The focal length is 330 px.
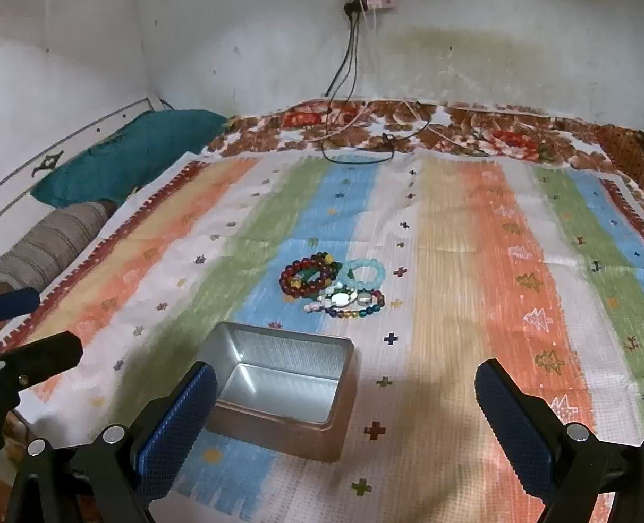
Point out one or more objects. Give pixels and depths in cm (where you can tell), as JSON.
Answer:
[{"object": "tin", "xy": [281, 387], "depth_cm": 31.9}, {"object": "bracelets", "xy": [336, 290]}]

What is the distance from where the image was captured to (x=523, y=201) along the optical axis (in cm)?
56.4

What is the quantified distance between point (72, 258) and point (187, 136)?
0.574 m

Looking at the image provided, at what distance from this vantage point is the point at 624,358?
255 millimetres

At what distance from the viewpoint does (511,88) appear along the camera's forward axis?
2.723ft

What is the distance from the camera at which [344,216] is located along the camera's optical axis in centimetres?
58.6

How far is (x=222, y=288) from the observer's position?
0.465 metres

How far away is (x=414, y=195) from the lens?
615 mm

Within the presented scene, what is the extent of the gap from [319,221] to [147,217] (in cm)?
44.4

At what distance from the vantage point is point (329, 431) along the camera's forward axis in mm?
217

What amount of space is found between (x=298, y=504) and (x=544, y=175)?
2.695 feet

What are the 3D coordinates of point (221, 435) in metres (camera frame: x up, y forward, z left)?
(-0.166, 0.275, 0.101)

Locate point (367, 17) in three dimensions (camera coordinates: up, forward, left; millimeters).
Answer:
(795, 836, -125)

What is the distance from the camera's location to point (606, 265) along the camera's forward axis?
0.385 metres

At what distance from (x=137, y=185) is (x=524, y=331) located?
0.963m

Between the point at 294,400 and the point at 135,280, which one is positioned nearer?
the point at 294,400

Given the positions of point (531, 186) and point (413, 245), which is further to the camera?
point (531, 186)

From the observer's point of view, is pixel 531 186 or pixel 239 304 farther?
pixel 531 186
